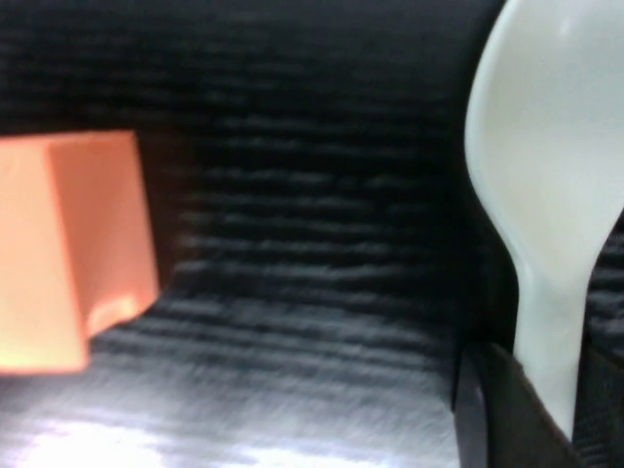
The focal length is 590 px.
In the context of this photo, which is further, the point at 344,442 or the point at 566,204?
the point at 344,442

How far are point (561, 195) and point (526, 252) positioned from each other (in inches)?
0.45

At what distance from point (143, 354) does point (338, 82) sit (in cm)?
7.0

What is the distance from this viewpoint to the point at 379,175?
0.113 meters

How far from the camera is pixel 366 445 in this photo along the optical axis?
12.7 cm

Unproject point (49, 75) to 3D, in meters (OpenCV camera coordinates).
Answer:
(-0.050, -0.032, 0.115)

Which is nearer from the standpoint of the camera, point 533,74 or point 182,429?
point 533,74

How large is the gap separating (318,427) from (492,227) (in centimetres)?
5.6

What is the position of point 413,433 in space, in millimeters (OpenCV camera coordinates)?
(22, 40, 125)

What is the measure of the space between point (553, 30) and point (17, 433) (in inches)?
5.45

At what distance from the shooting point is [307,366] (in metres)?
0.124

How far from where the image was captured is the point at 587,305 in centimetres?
11.0

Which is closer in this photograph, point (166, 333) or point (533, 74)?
point (533, 74)

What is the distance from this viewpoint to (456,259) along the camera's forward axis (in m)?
0.116

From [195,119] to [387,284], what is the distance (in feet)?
0.163

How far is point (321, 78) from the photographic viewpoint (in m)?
0.110

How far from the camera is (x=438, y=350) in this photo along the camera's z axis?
120mm

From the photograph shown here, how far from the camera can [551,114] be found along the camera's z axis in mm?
102

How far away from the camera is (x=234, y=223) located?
0.118m

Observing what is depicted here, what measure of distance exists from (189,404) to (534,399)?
0.240ft

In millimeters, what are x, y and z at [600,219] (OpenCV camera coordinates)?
(52, -4, 105)
